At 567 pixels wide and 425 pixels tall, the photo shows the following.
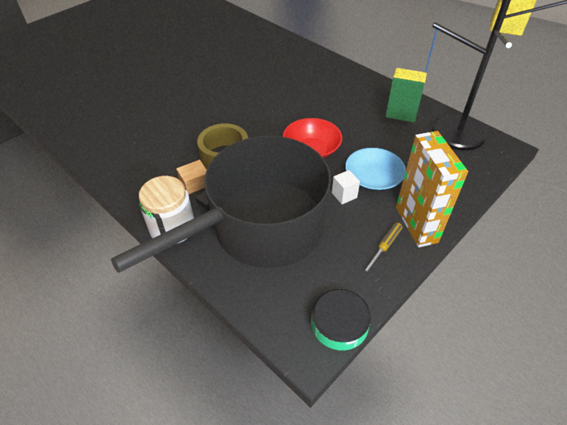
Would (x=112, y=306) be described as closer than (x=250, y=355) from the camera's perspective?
No

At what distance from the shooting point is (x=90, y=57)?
1.175 metres

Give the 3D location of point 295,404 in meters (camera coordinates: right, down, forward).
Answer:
(0.035, 0.540, 1.291)

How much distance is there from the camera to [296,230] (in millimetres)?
689

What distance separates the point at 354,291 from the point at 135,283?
40.88 inches

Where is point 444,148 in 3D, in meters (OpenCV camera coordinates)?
(0.240, -0.096, 0.684)

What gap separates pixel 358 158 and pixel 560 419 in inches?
38.60

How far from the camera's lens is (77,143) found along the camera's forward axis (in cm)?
95.6

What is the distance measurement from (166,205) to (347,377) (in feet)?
2.882

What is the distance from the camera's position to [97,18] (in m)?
1.308

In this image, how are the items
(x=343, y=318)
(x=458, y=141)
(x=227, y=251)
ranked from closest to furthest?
(x=343, y=318) → (x=227, y=251) → (x=458, y=141)

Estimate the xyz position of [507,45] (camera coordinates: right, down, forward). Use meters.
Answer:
(0.307, -0.228, 0.627)

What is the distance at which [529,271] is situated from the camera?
61.94 inches

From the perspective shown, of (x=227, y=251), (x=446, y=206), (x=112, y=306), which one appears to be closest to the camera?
(x=446, y=206)

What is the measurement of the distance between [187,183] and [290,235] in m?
0.254

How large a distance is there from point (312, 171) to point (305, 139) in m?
0.174

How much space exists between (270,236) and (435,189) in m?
0.254

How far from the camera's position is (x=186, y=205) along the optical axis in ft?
2.436

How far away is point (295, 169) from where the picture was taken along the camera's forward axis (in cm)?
82.9

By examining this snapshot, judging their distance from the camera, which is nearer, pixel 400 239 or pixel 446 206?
pixel 446 206

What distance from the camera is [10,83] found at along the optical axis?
1.099 m

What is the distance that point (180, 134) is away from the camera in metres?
0.973
